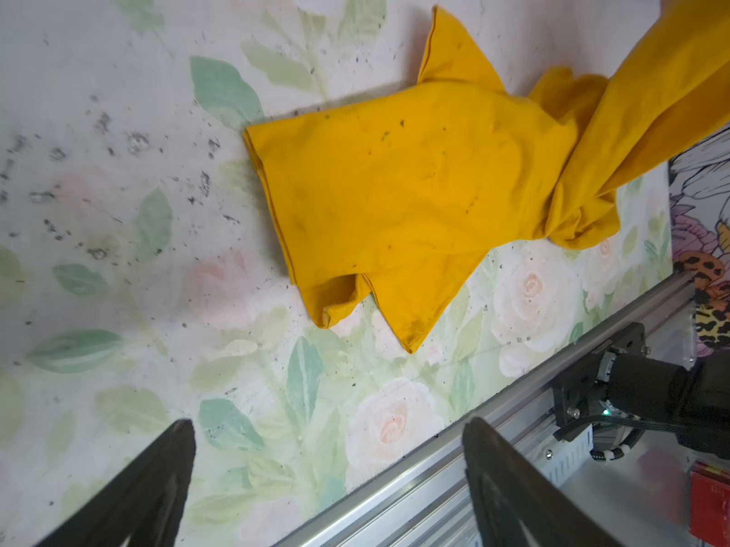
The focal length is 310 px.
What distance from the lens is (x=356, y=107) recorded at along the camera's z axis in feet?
0.648

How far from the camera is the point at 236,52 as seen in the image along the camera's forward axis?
168 mm

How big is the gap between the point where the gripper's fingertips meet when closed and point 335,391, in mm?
125

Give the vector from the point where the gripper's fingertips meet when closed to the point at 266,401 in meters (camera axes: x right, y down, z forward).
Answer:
(-0.051, 0.027, 0.095)

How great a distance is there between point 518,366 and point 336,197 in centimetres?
25.4

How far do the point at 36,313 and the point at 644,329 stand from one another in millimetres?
651

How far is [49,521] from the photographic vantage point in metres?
0.135

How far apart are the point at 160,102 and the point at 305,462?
0.223 metres

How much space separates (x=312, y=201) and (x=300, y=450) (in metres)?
0.153

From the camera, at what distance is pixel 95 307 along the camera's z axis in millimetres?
139

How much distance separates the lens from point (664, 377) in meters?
0.361

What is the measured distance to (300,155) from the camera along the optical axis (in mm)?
183

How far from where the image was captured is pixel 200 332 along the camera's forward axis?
0.167 meters

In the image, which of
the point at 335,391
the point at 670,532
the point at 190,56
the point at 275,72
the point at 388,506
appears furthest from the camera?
the point at 670,532

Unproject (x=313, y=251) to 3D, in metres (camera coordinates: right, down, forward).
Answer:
(-0.033, -0.013, 0.186)

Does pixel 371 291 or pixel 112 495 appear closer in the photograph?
pixel 112 495

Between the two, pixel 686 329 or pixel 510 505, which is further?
pixel 686 329

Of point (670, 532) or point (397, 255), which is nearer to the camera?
point (397, 255)

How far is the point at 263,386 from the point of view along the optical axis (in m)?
0.189

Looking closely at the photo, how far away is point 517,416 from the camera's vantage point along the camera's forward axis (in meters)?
0.334

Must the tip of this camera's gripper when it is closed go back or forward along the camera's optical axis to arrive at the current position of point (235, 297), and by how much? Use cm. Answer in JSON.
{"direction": "forward", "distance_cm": 8.1}

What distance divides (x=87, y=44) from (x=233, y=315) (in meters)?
0.146

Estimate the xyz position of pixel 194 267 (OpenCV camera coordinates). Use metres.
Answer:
(-0.096, -0.003, 0.163)

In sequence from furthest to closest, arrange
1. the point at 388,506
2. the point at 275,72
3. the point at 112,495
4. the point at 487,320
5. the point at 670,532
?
the point at 670,532, the point at 487,320, the point at 388,506, the point at 275,72, the point at 112,495

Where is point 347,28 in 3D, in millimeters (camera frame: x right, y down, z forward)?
(-13, -157, 205)

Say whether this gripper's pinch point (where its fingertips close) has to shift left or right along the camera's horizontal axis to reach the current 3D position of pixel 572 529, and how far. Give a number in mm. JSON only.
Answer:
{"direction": "right", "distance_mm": 50}

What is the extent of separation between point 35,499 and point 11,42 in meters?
0.198
